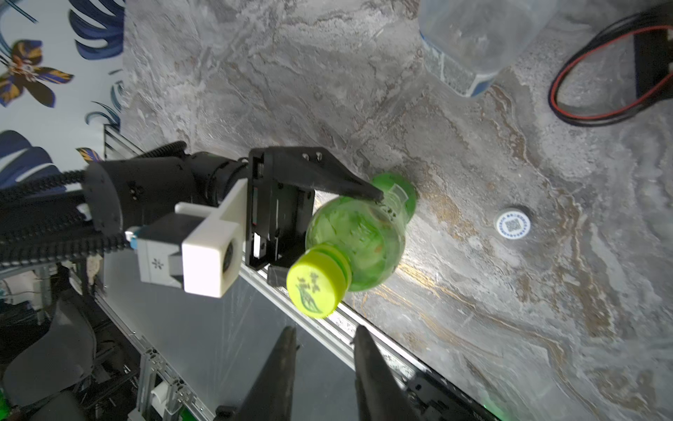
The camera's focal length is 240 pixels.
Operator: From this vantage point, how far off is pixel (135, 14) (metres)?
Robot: 0.457 metres
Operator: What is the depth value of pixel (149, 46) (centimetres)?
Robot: 45.7 centimetres
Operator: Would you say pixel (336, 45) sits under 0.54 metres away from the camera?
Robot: yes
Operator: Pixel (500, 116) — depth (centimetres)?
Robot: 24.9 centimetres
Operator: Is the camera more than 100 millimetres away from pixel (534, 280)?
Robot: yes
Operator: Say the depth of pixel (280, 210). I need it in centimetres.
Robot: 19.9 centimetres
